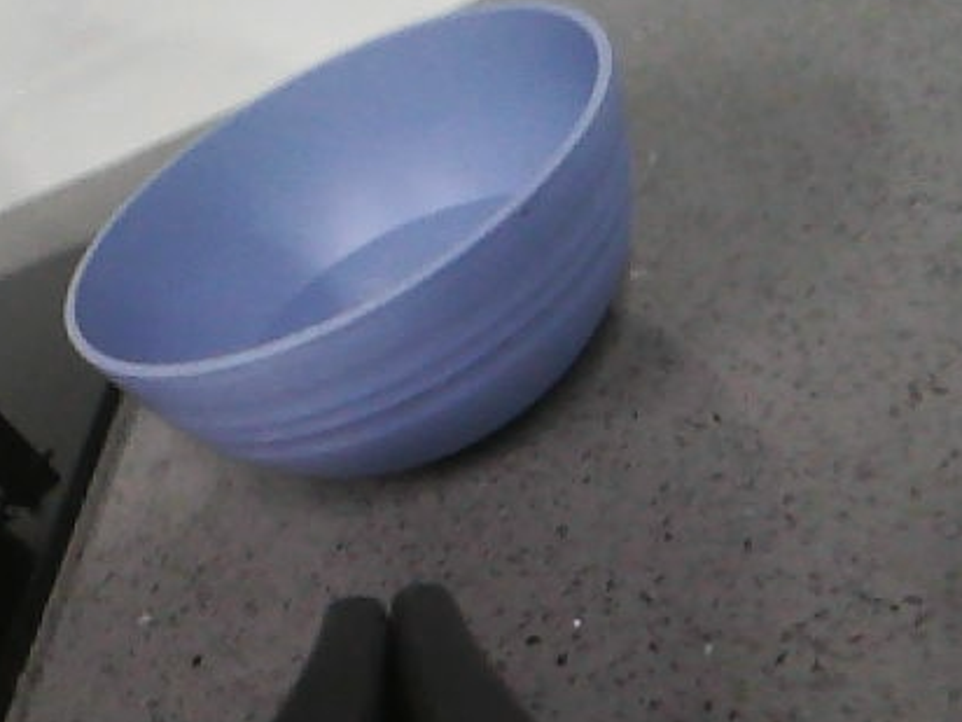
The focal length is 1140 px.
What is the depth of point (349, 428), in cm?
24.1
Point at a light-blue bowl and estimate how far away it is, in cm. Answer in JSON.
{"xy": [377, 262], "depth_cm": 35.1}
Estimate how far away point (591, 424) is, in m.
0.277
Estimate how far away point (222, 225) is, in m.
0.341
